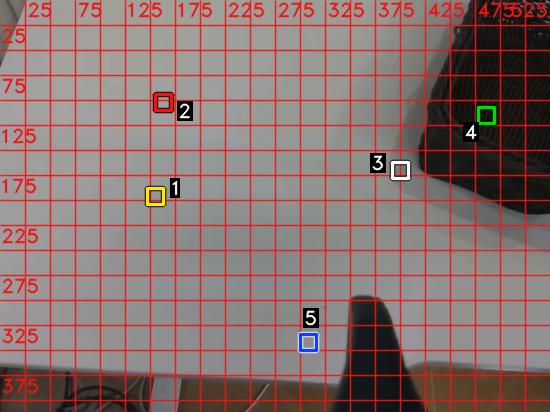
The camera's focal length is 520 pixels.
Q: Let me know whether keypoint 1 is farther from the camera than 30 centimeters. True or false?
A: True.
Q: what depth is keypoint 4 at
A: Approximately 57.5 centimeters.
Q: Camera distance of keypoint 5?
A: Approximately 46.3 centimeters.
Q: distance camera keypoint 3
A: Approximately 55.2 centimeters.
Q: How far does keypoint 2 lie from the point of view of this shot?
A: Approximately 56.7 centimeters.
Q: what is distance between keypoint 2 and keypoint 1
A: Approximately 11.5 centimeters.
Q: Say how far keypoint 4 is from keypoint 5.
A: Approximately 31.7 centimeters.
